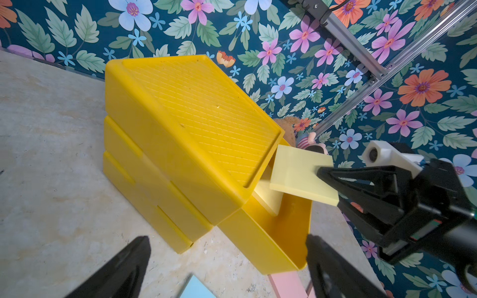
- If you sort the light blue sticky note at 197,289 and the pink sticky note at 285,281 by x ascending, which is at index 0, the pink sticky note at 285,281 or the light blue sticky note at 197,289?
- the light blue sticky note
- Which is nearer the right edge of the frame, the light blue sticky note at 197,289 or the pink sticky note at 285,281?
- the pink sticky note
